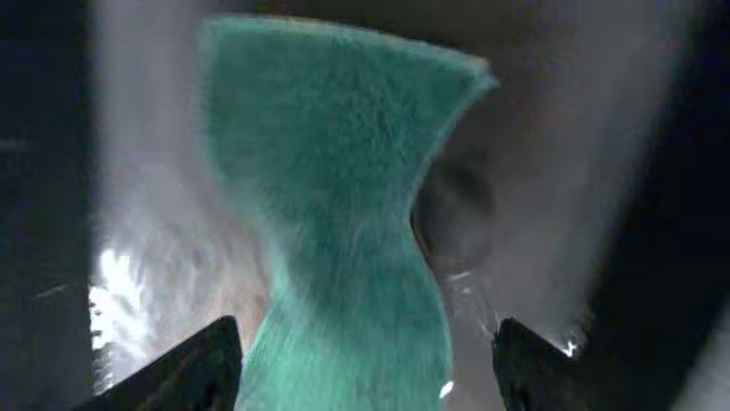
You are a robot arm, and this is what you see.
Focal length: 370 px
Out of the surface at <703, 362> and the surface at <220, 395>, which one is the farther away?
the surface at <703, 362>
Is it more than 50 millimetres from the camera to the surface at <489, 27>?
yes
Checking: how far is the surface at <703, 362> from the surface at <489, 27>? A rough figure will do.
136 millimetres
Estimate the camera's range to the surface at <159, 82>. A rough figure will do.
116 millimetres
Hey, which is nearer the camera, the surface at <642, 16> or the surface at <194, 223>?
the surface at <642, 16>
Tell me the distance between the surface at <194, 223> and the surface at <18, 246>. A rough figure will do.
46 millimetres
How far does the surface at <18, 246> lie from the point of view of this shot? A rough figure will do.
104 millimetres
